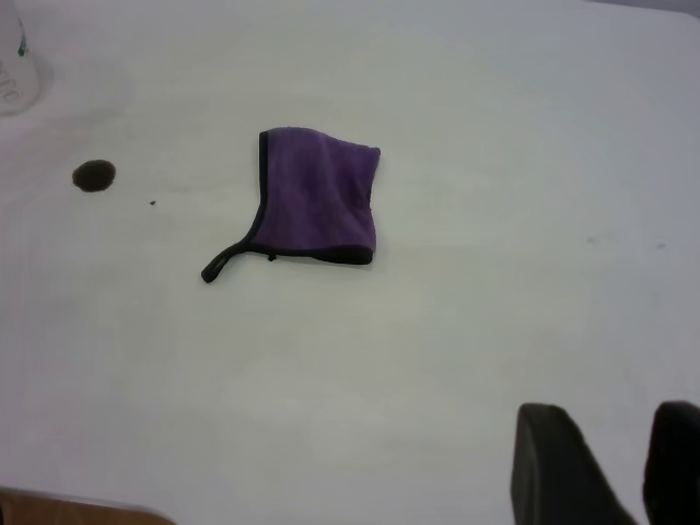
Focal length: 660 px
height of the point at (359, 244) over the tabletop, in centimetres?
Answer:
1.8 cm
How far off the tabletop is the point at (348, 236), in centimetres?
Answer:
1.6 cm
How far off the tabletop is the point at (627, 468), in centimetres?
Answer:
0.0 cm
